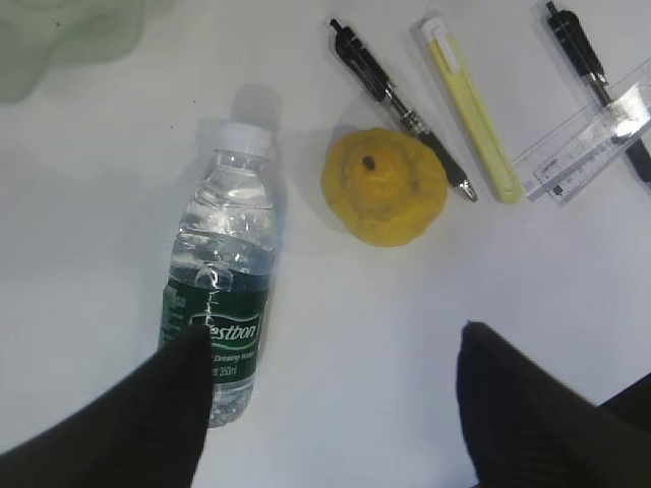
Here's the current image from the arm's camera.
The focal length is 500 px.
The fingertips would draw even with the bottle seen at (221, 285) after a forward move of 14.6 cm.
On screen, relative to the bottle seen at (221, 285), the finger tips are lower.
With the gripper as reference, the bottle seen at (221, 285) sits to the left.
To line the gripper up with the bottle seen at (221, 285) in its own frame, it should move 6.2 cm to the left and 5.7 cm down.
